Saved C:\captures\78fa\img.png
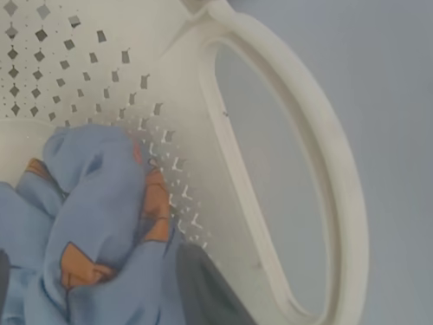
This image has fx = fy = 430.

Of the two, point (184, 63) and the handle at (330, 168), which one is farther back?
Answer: Point (184, 63)
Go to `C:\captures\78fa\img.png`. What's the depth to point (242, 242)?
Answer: 0.133 m
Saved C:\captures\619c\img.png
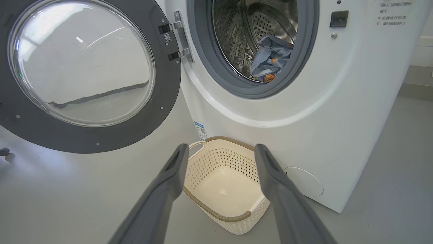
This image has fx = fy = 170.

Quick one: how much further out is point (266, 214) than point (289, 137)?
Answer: 0.068 m
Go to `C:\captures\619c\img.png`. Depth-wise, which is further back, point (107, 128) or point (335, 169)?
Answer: Point (107, 128)
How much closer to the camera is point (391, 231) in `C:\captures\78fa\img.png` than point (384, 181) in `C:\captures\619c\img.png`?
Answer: 0.159 m
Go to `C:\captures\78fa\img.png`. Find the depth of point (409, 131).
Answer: 0.315 m
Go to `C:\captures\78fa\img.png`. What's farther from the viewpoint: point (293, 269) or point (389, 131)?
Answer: Point (389, 131)
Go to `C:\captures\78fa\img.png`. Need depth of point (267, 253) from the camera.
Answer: 0.129 m
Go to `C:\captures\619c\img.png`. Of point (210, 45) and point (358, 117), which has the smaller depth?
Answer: Point (358, 117)
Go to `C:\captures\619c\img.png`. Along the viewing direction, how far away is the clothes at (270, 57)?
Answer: 0.412 m
